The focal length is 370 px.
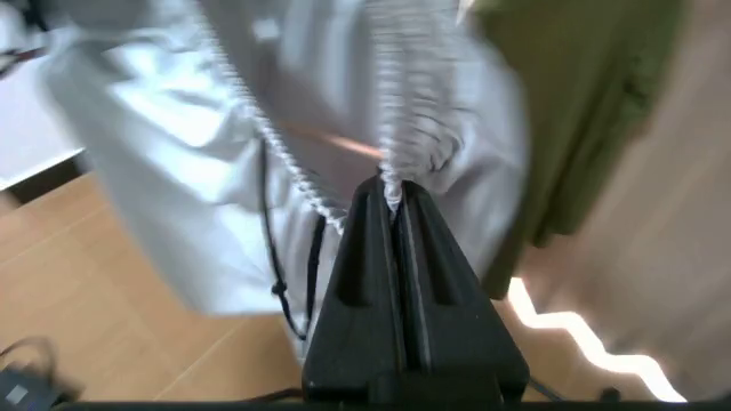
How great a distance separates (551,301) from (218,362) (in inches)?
36.48

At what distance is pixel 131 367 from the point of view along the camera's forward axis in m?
1.040

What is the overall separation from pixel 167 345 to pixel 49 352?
344 mm

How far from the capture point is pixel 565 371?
3.000 ft

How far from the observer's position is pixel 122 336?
109.7 centimetres

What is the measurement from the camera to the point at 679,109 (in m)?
0.559

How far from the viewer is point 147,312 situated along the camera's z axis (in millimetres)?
1136

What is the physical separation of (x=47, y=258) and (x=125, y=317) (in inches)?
16.40

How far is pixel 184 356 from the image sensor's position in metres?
1.047

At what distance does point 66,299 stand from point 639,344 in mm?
1641

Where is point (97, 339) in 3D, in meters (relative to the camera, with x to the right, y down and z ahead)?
(-0.770, 0.398, 1.093)

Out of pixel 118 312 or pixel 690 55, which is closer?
pixel 690 55

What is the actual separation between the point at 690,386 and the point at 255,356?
1.122 metres

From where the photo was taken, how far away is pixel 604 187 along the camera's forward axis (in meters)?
0.714

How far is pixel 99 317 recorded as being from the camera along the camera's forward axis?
113.7cm

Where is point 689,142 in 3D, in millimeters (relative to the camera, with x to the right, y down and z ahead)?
(522, -99, 583)

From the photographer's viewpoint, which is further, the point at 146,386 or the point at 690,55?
the point at 146,386

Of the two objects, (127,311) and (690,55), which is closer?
(690,55)

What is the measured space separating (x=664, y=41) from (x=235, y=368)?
3.743ft

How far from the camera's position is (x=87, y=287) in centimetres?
120.3

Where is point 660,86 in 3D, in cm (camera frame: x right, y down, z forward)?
(44.9, -17.6, 54.9)
